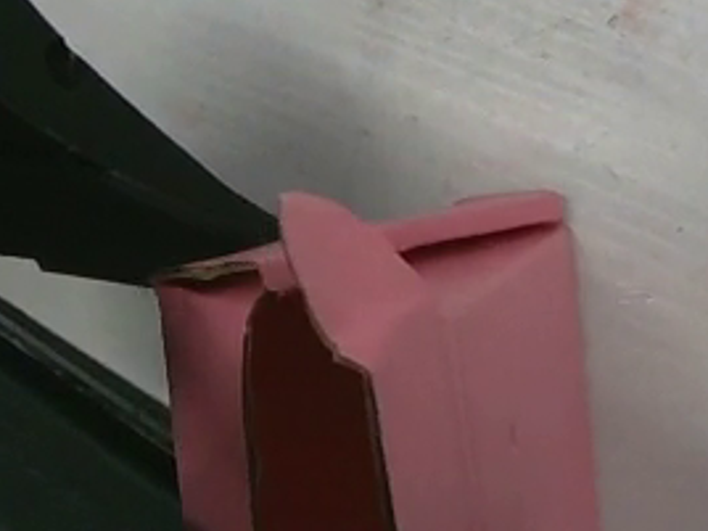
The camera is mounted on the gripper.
Quick sanity check: point [9, 194] more than 10 cm out from the camera? (yes/no)
yes
What's the camera's distance to point [9, 424]?
27.4 cm
From point [11, 455], how far is point [9, 424]?
0.8 cm
Is the gap between the camera and point [11, 455] smaller than 21 cm? (yes/no)
no
camera to point [418, 93] distance pls
21.1 cm
